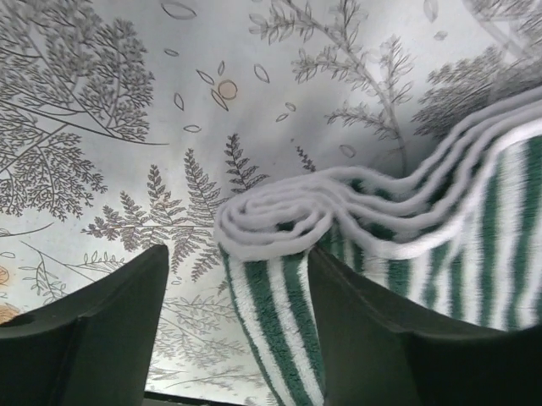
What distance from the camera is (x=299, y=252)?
14.5 centimetres

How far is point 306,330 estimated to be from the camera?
0.169 m

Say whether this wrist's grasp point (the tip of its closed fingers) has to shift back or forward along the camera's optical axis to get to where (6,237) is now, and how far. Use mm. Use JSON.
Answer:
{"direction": "forward", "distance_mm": 20}

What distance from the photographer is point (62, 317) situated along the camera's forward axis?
0.073 metres

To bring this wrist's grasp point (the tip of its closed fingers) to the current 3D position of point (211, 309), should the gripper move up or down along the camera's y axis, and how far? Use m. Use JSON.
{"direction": "down", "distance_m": 0.044}

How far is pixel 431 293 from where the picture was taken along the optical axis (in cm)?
18.7

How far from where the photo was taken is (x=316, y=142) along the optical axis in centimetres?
15.8

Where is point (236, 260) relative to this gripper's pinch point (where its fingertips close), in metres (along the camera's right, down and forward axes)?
(0.000, 0.003, 0.001)

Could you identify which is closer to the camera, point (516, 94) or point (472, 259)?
point (516, 94)

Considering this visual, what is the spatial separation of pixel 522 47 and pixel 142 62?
142 millimetres

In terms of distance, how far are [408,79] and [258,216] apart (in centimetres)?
7.9

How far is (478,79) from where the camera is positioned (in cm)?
15.0

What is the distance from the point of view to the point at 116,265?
0.187 meters

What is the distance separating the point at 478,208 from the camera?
158 millimetres

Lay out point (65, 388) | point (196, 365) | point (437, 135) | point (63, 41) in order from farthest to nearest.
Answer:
point (196, 365)
point (437, 135)
point (63, 41)
point (65, 388)

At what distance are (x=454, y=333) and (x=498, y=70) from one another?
0.125 m

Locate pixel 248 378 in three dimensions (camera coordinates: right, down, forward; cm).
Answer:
(-1.8, 13.4, 27.6)

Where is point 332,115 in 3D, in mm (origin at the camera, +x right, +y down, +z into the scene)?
(25, -36, 151)

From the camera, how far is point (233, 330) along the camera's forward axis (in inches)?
9.25

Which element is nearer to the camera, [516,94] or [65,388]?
[65,388]

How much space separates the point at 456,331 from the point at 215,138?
0.367 feet

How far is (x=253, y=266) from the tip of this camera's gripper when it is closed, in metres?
0.008

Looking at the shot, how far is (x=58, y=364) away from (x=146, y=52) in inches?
4.16

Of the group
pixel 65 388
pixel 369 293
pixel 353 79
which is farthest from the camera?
pixel 353 79

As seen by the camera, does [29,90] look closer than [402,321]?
No

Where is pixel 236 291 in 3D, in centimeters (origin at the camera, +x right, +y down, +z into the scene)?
(-1.5, 3.8, 15.7)
